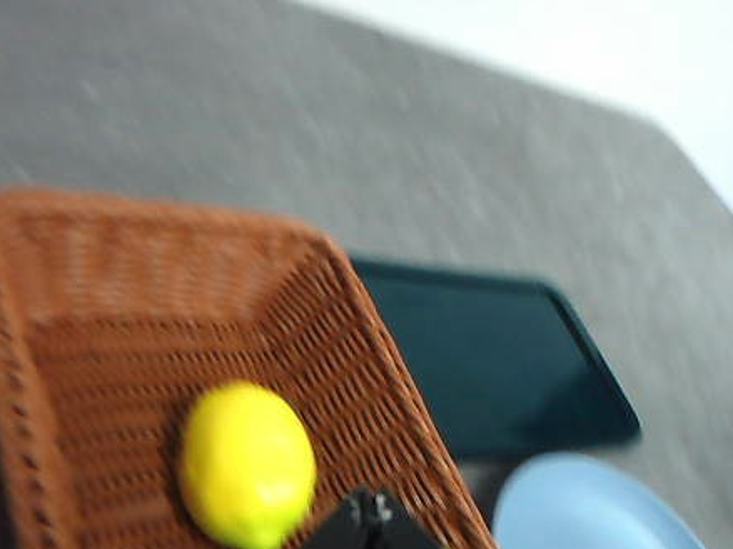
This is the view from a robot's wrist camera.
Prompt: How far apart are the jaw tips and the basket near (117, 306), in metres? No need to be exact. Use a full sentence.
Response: The gap from the gripper tips to the basket near (117, 306) is around 0.29 metres.

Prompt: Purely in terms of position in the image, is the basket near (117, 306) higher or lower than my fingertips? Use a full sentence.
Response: The basket near (117, 306) is higher in the image.

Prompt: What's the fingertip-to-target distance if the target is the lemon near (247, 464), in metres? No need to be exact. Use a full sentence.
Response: Right now, the lemon near (247, 464) is 0.18 metres from the gripper tips.

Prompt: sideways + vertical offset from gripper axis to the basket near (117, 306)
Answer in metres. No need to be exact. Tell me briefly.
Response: The gripper should go 0.13 metres left and 0.04 metres down.

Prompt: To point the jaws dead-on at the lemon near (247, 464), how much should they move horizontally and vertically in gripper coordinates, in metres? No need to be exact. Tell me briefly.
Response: Move the gripper 0.05 metres left and 0.08 metres down.

